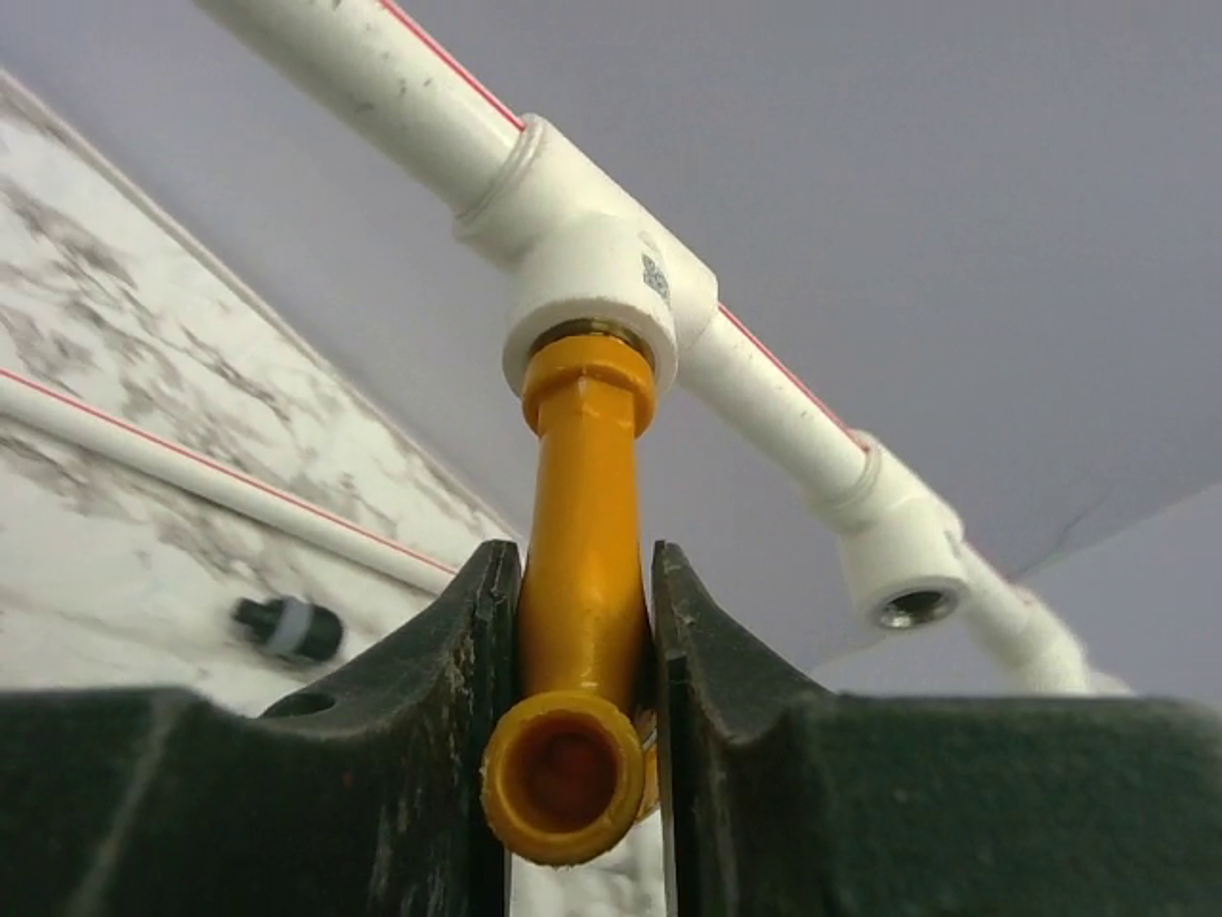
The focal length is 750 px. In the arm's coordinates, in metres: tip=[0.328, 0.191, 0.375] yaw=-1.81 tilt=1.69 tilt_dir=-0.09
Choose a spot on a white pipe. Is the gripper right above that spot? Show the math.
White pipe: pixel (358, 56)
Where the gripper would land: (587, 562)
Offset right in the image ≈ -0.090 m
Offset up in the image ≈ 0.055 m
Image right, in the arm's axes = (cos(yaw), sin(yaw)) = (cos(-1.81), sin(-1.81)) = (-0.237, -0.972)
Image up, in the arm's axes = (-sin(yaw), cos(yaw)) = (0.972, -0.237)
Move = offset right × image right + offset up × image up = -0.090 × (-0.237, -0.972) + 0.055 × (0.972, -0.237) = (0.075, 0.074) m
New position = tip + move = (0.328, 0.191) + (0.075, 0.074) = (0.403, 0.265) m
Length of the move = √(0.075² + 0.074²) = 0.105 m
Lined up (within 0.02 m)? 0.105 ≥ 0.02, so no
